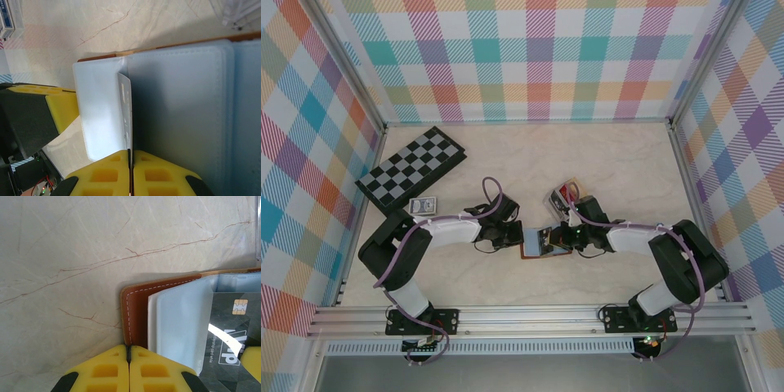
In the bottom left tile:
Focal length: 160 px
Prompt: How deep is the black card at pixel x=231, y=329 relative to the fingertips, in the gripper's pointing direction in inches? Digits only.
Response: 0.7

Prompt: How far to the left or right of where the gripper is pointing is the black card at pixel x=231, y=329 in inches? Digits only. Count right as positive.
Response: +2.7

